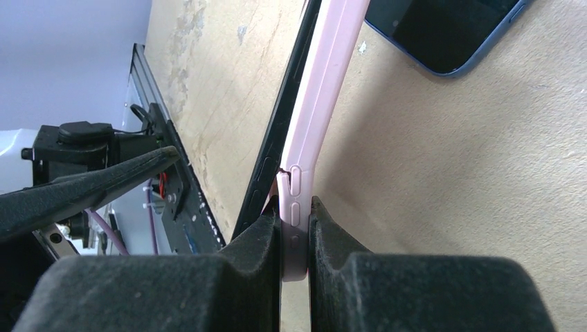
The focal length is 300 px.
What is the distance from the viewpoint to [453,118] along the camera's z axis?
0.136 metres

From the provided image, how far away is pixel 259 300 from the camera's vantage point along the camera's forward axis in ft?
0.180

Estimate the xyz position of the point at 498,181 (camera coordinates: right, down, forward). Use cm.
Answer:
(8.2, 0.4, 12.2)

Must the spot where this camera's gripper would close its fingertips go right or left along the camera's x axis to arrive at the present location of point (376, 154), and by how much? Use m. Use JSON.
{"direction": "right", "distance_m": 0.045}

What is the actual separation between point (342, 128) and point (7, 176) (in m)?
0.360

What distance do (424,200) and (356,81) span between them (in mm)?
79

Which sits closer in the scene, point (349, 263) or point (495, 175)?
point (349, 263)

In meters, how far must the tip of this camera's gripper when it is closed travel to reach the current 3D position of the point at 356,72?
0.086

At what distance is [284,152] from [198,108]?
0.978 ft

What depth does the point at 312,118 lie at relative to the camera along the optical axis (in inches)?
3.57

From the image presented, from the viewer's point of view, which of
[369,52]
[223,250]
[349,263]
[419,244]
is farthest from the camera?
[369,52]

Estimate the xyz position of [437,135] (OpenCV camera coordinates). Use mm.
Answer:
(65, -17, 141)

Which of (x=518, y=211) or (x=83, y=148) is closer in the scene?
(x=518, y=211)

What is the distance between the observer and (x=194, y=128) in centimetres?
37.2

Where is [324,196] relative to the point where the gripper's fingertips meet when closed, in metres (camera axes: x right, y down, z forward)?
(0.019, 0.001, 0.050)

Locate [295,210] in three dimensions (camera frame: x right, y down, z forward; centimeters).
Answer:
(-0.1, 1.4, 10.6)

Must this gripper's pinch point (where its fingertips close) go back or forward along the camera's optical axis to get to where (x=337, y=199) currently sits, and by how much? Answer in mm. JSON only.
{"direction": "forward", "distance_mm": 41}

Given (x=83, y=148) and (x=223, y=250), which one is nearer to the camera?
(x=223, y=250)

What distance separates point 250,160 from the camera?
0.890 ft

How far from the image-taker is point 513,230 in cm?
11.9

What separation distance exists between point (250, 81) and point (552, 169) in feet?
0.734

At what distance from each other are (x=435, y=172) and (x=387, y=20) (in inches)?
3.10

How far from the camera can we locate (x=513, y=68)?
0.385ft

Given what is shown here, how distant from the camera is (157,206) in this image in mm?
473

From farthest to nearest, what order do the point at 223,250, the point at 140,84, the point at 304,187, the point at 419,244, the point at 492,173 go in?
the point at 140,84 > the point at 419,244 > the point at 492,173 > the point at 304,187 > the point at 223,250

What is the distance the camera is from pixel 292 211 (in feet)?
0.349

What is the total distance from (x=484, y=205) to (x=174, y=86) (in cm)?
41.7
